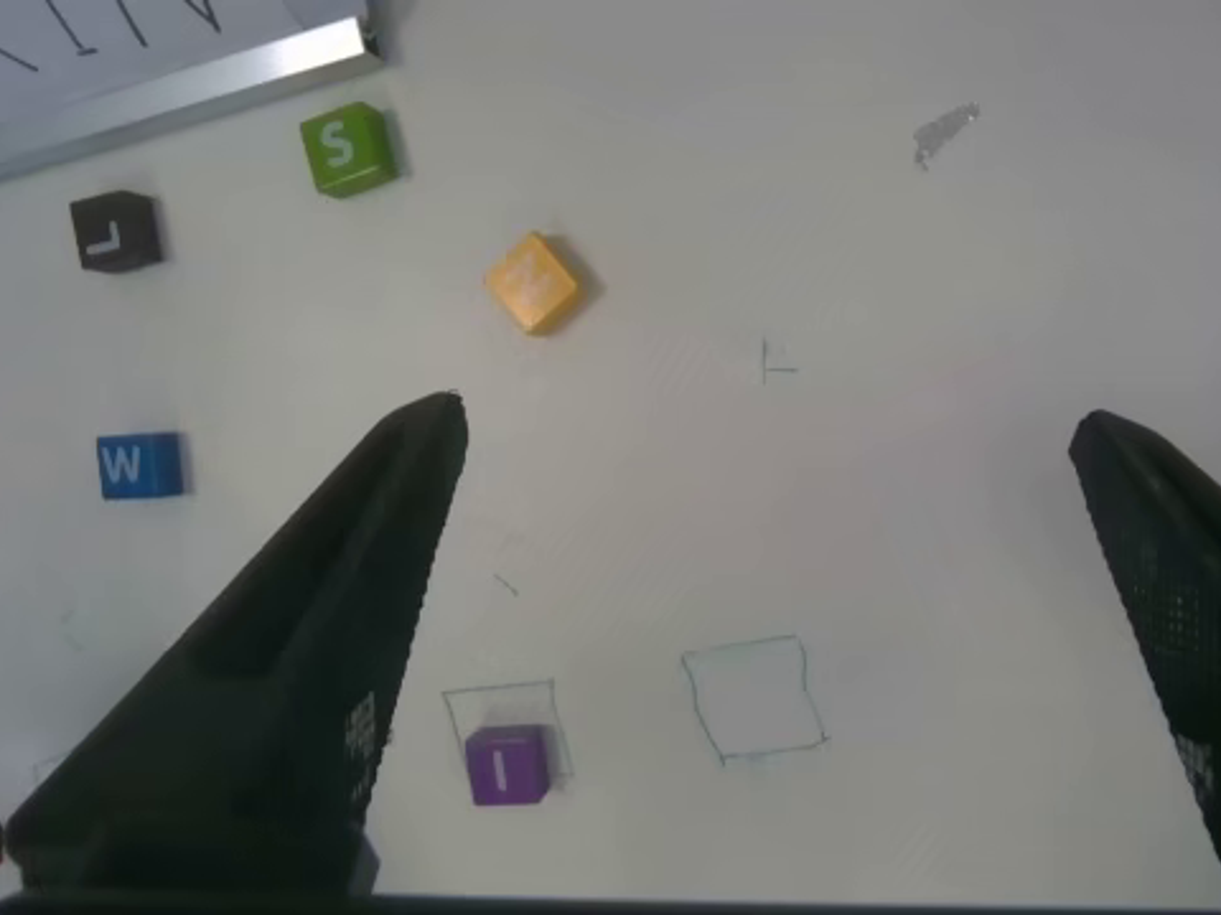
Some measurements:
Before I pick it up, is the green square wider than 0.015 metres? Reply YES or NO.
YES
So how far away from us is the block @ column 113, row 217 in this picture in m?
0.355 metres
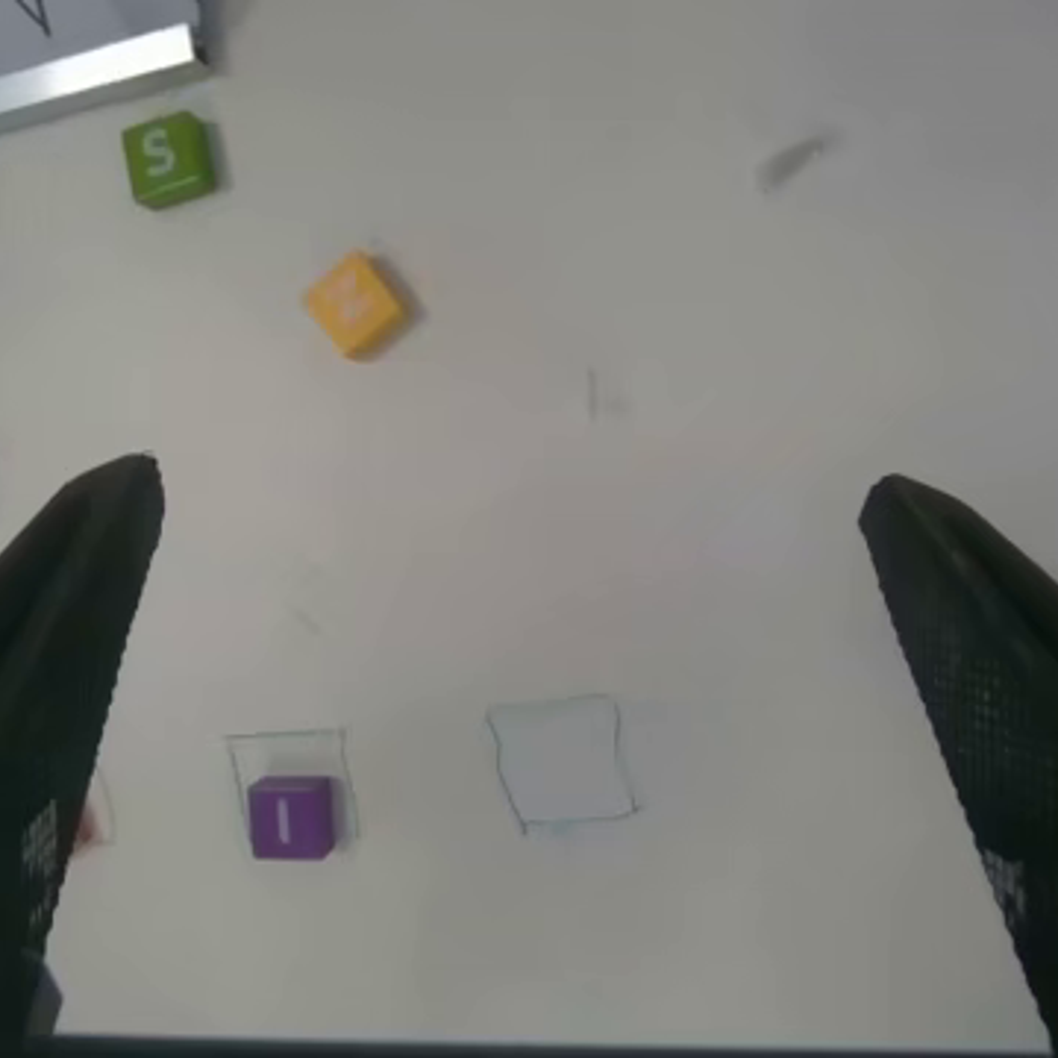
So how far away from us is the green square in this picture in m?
0.371 metres
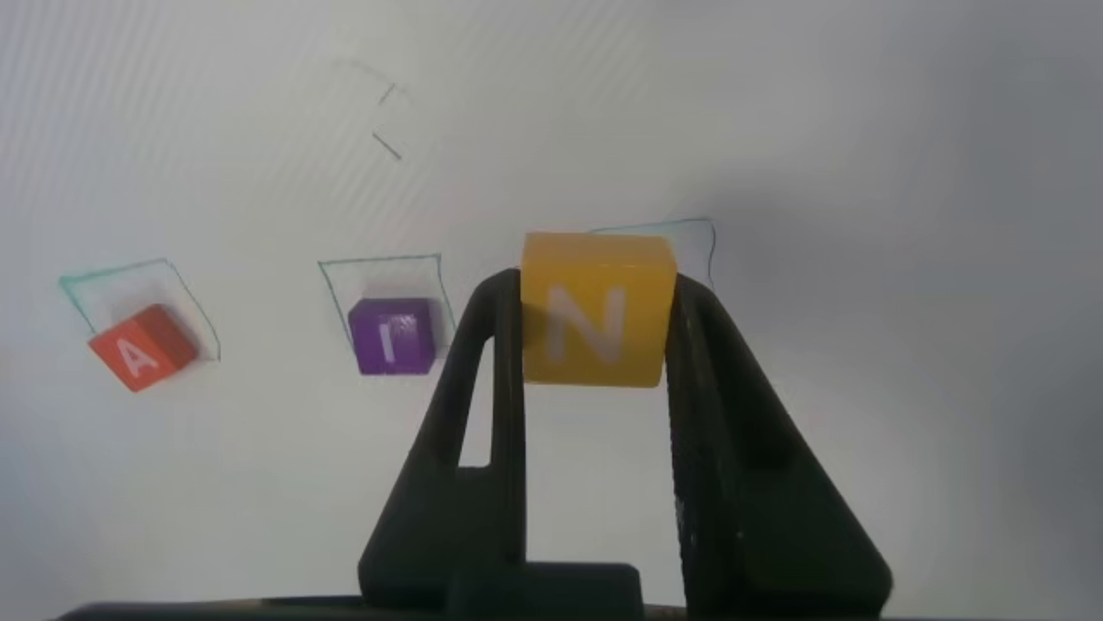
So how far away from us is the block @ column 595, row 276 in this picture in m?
0.111 metres
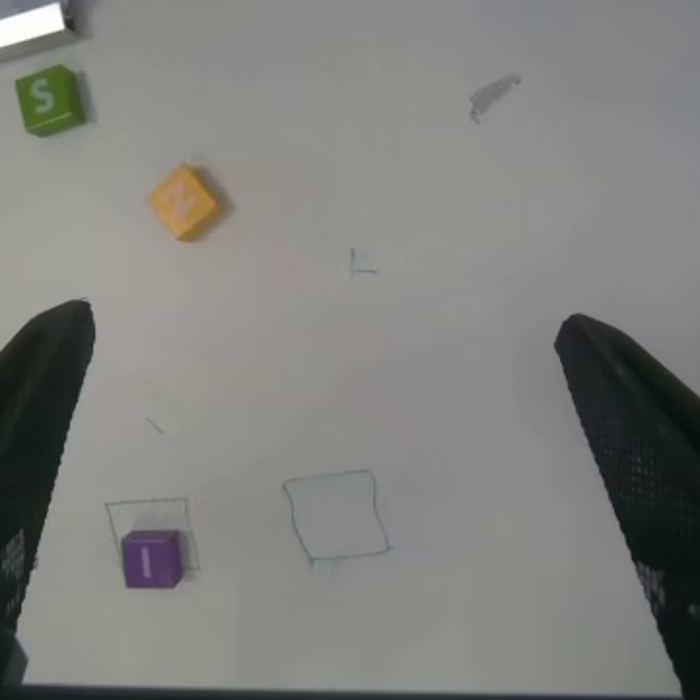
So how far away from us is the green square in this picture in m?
0.345 metres
